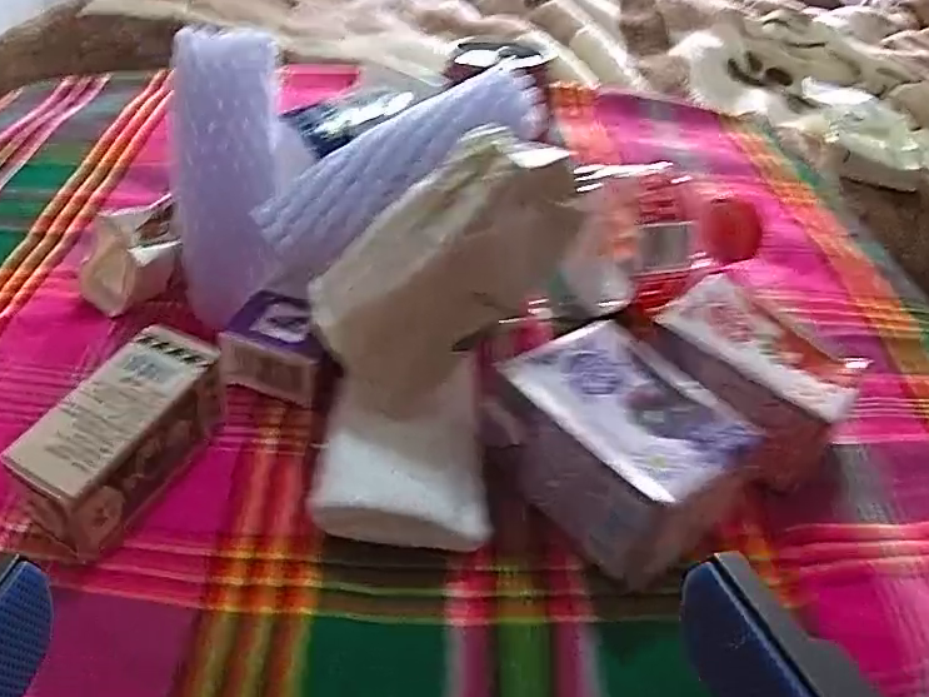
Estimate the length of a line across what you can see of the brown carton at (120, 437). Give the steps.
Real span ≈ 3.9 cm
Edges: (75, 388), (163, 484)
Apparent span = √((163 − 75)² + (484 − 388)²) = 130 px
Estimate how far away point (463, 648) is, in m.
0.19
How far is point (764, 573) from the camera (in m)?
0.20
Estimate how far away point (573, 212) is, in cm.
21.9
